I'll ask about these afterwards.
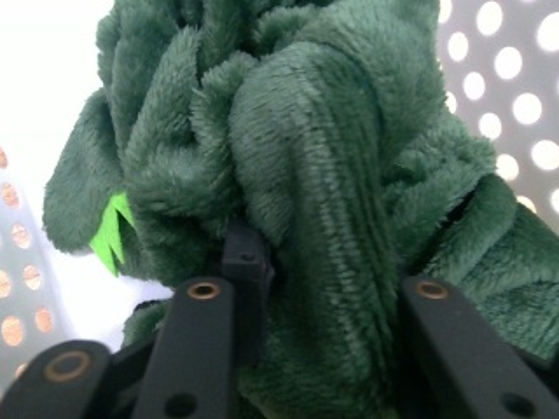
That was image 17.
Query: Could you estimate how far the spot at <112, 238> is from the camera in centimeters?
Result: Around 9.9 cm.
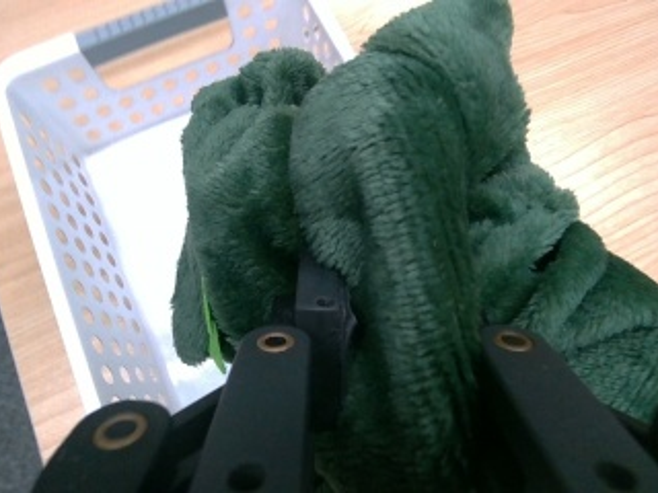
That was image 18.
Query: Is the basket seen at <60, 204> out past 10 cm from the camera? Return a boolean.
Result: True
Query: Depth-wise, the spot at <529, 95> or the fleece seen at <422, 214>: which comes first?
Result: The fleece seen at <422, 214>.
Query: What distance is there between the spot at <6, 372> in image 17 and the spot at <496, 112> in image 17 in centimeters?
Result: Around 16.1 cm.
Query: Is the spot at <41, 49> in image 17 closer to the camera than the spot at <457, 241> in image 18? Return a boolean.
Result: False
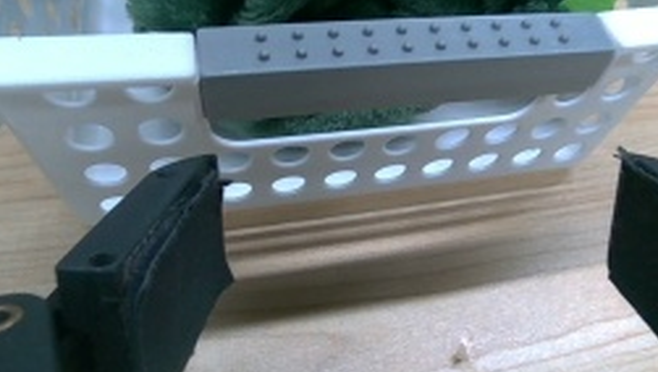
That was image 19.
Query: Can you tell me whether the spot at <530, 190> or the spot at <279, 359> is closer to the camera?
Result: The spot at <279, 359>.
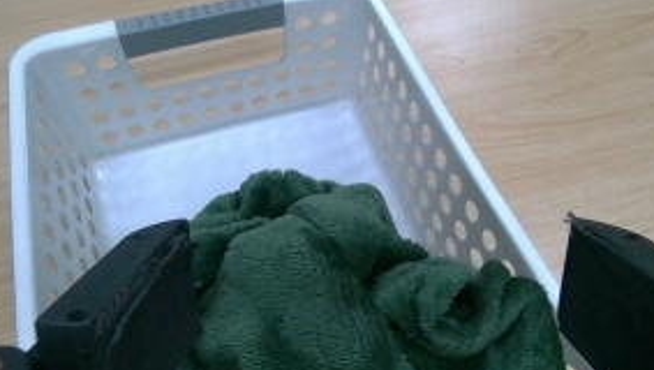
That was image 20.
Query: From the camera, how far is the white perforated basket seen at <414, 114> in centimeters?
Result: Around 23.1 cm.
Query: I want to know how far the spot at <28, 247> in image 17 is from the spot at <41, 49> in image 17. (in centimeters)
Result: Around 7.6 cm.
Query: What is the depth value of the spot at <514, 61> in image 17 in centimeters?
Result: Around 10.9 cm.
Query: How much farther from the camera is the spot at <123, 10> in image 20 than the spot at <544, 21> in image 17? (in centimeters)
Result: 25.8 cm.
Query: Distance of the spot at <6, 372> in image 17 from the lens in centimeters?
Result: Around 9.5 cm.
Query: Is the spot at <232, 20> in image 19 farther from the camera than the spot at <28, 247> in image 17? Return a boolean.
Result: True
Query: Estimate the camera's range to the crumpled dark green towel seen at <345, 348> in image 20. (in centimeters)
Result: Around 13.8 cm.
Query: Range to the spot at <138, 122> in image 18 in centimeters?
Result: Around 28.2 cm.
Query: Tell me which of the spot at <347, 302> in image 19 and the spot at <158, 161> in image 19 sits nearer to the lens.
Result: The spot at <158, 161> in image 19.
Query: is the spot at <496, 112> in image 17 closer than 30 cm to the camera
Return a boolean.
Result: True
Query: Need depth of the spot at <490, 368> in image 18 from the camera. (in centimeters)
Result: Around 6.9 cm.
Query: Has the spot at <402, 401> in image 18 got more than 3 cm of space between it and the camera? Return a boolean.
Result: True
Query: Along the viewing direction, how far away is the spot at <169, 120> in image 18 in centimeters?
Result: Around 29.1 cm.
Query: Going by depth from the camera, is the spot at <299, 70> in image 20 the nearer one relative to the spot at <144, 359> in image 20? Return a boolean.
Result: False
